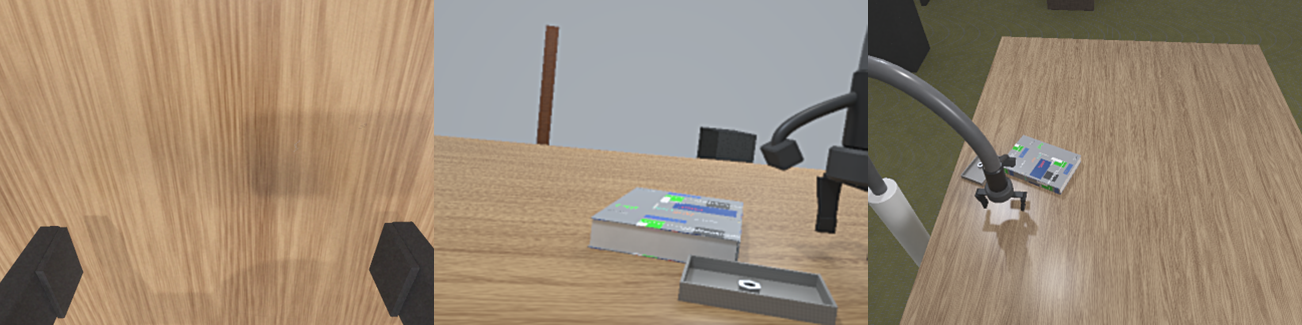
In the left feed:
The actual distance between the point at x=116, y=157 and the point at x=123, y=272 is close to 6 cm.
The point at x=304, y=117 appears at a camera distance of 11 cm.
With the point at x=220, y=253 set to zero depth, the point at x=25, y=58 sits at -4 cm.
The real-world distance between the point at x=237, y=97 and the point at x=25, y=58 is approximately 6 cm.
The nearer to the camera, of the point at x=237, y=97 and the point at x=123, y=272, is the point at x=237, y=97.
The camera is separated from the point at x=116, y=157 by 11 cm.
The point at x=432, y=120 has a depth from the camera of 11 cm.
